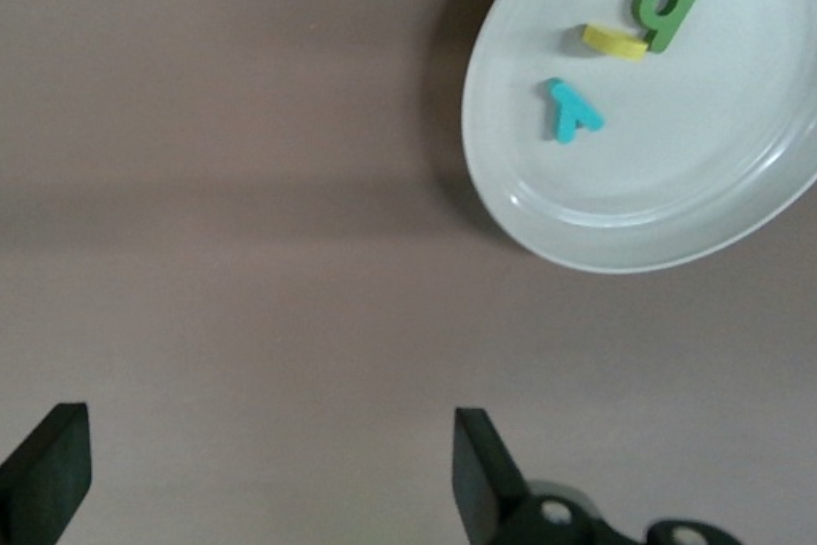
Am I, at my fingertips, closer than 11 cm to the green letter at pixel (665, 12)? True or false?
False.
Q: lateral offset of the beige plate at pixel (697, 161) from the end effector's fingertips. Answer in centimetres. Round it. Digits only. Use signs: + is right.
+21
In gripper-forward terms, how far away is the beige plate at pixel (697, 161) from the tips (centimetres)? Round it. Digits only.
17
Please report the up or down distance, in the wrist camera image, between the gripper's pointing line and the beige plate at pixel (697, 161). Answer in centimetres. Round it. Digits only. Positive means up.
+6
